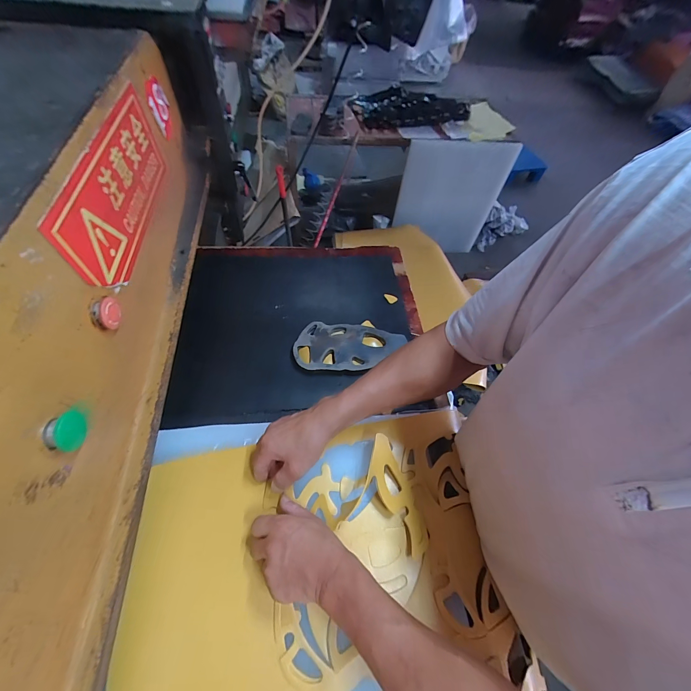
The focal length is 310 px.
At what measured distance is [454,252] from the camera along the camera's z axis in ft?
6.889

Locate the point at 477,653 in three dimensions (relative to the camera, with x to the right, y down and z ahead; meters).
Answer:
(0.162, 0.378, 0.378)

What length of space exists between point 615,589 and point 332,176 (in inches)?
96.13

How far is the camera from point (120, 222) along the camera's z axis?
442 mm

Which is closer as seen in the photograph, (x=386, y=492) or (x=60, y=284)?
(x=60, y=284)

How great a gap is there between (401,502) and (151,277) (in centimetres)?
57.5

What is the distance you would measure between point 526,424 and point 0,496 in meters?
0.464

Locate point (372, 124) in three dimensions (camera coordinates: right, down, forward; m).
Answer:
(0.145, -1.171, 1.629)

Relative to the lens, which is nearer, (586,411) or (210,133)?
(586,411)

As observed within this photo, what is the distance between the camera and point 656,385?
194mm

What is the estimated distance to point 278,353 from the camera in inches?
24.77

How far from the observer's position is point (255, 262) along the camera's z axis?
773 mm

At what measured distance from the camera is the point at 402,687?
0.860ft

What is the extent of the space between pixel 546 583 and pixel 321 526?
244mm

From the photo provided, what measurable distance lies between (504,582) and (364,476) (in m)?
0.216

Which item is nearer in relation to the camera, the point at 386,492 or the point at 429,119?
the point at 386,492

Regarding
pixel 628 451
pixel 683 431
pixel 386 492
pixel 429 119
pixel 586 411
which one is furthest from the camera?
pixel 429 119

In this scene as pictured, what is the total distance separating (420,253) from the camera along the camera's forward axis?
1.774 metres

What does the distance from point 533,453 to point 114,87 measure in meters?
0.709

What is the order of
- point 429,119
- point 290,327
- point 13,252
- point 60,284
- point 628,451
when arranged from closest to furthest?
point 628,451, point 13,252, point 60,284, point 290,327, point 429,119

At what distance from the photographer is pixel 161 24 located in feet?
2.119

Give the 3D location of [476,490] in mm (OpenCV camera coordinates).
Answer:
(174, 192, 407)

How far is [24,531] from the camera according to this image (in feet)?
0.875
